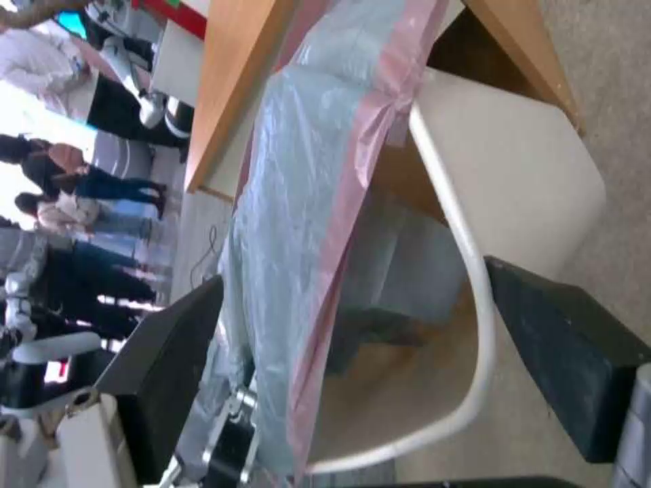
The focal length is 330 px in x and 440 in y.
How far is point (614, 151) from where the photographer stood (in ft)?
1.444

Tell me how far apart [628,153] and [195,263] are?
6.735 feet

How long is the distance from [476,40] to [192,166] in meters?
0.504

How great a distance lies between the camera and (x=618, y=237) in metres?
0.423

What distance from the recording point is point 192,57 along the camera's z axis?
1.028m

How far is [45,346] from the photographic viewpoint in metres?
1.471

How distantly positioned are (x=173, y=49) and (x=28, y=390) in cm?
130.0

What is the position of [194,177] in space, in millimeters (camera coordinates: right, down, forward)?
(-189, -71, 474)

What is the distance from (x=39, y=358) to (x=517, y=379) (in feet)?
6.019

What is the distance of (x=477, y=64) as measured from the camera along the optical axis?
56.9cm

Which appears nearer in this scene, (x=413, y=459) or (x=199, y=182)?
(x=199, y=182)

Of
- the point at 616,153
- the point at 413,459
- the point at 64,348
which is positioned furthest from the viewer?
the point at 64,348

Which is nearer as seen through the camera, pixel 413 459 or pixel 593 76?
pixel 593 76

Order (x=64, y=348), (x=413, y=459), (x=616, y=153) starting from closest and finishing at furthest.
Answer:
(x=616, y=153), (x=413, y=459), (x=64, y=348)

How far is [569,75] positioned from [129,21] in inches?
72.13

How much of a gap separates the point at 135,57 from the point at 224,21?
1684 mm

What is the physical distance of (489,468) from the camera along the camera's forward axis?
506 mm

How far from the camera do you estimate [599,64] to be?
1.540 feet

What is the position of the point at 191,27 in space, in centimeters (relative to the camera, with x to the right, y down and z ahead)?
(-35.5, -42.8, 86.3)

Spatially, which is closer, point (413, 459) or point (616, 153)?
point (616, 153)

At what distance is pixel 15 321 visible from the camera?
140.3 centimetres

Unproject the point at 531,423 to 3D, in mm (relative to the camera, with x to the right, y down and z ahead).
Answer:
(294, 193, 468)

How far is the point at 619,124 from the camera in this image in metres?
0.440
